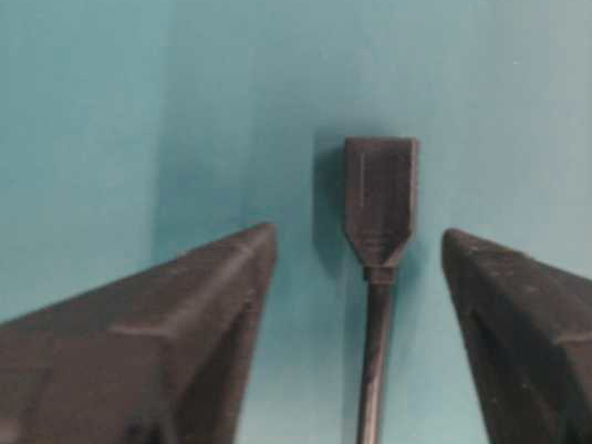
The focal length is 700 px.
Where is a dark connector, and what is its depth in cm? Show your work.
Location: (382, 164)
Endpoints: (381, 137), (381, 403)
Span in pixels = 403 - 137 = 266 px
Actual span ≈ 6.8 cm
Depth = focal length * actual span / span in pixels = 700 * 6.8 / 266 = 17.9 cm
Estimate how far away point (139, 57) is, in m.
0.18
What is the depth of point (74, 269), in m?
0.18
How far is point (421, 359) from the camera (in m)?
0.18
